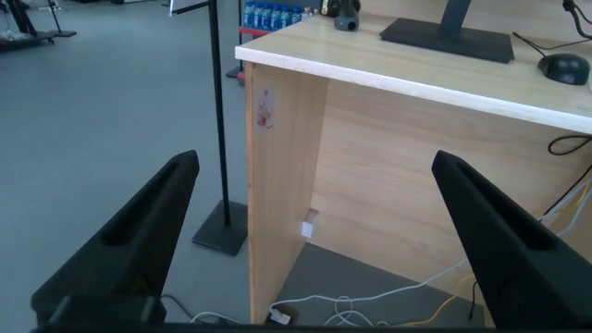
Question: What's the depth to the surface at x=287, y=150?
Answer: 747 mm

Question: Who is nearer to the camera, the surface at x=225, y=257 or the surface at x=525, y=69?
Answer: the surface at x=525, y=69

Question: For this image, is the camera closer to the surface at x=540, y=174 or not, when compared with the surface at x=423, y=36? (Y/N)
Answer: N

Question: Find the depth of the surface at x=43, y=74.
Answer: 2571 mm

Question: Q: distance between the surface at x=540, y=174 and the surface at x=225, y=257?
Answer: 1103 mm

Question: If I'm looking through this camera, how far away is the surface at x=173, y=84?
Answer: 2458 mm

